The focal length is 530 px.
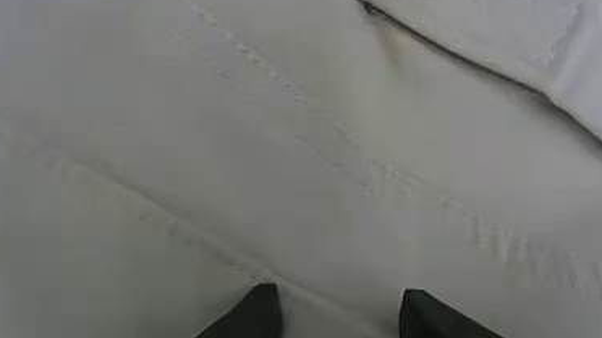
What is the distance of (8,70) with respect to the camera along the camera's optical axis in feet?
0.337

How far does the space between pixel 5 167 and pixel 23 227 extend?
0.040ft

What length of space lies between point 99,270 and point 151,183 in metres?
0.021

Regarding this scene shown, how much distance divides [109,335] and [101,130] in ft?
0.137

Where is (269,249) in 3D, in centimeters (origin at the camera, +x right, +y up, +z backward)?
(-0.7, -1.7, -10.9)

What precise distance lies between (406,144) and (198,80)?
0.156 feet

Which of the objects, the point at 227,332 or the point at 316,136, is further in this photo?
the point at 316,136

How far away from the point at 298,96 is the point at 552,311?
0.076 m

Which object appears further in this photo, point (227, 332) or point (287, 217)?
point (287, 217)

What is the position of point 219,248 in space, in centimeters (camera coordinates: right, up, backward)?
(-1.7, -1.7, -10.7)

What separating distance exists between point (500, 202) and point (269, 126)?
5.6cm

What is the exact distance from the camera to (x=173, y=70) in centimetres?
11.0

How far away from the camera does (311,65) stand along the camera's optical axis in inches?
4.53

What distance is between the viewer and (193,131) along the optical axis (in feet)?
0.357

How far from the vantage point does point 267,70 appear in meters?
0.113

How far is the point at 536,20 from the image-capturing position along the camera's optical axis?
4.97 inches

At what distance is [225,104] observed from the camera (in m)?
0.111

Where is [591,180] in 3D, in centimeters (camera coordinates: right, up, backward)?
(6.9, -0.3, -12.8)

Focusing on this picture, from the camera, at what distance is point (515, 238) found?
0.397 ft

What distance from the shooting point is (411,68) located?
0.121m
